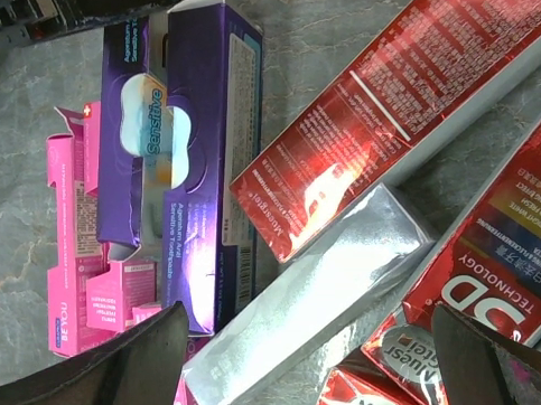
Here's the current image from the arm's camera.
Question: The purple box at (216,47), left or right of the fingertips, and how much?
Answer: I'd say 5.1 cm to the left.

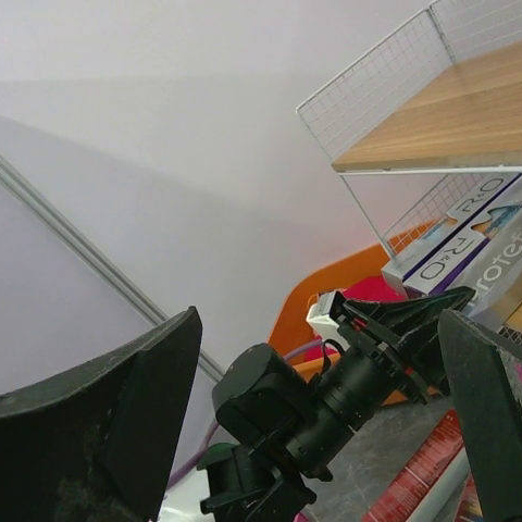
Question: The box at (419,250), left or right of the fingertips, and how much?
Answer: I'd say 10.8 cm to the right.

